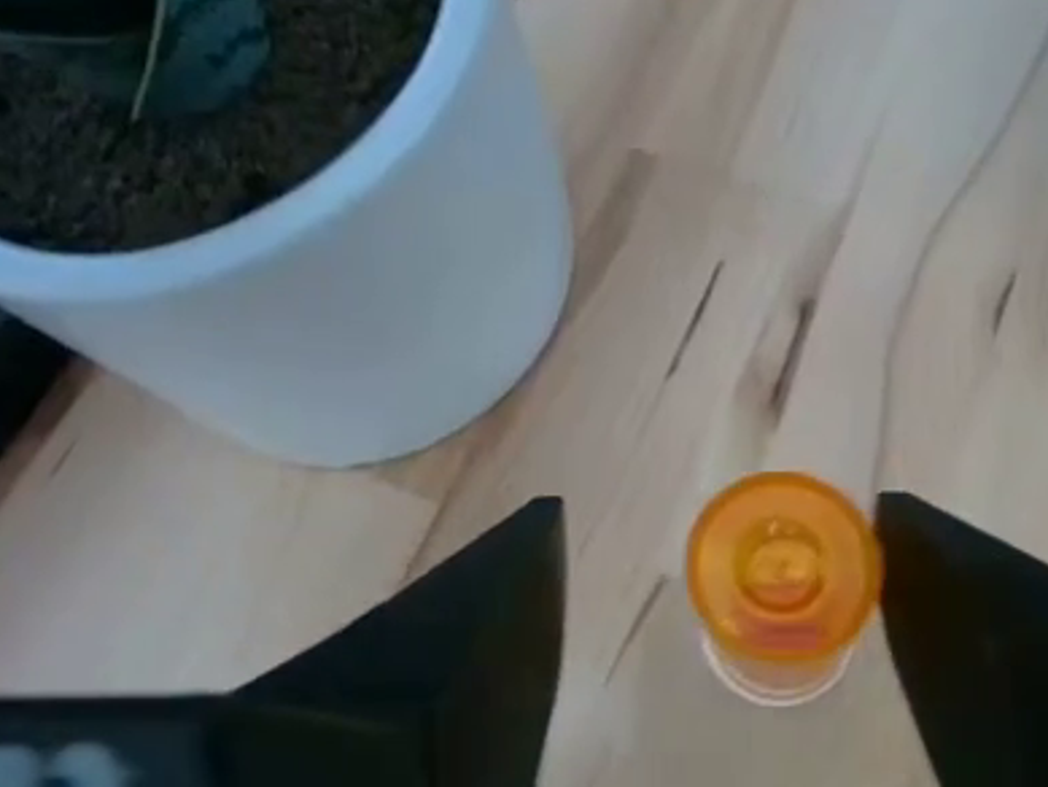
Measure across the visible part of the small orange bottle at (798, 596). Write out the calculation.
Actual size ~ 2.3 cm
Edge pixels: (687, 543), (862, 627)
Size in pixels = sqrt((862 - 687)**2 + (627 - 543)**2) = 194 px
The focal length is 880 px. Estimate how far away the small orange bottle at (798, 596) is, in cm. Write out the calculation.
Depth = focal length * actual size / size in pixels = 880 * 2.3 / 194 = 10.4 cm
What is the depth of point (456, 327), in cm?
14.9
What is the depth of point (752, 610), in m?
0.100
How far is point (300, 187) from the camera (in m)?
0.113
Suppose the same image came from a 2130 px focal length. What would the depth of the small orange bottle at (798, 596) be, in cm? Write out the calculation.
Depth = focal length * actual size / size in pixels = 2130 * 2.3 / 194 = 25.3 cm
